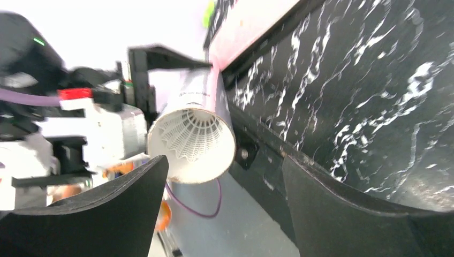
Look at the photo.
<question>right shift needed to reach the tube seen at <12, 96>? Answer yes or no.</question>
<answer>no</answer>
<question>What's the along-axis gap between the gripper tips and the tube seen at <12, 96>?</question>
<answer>3.5 centimetres</answer>
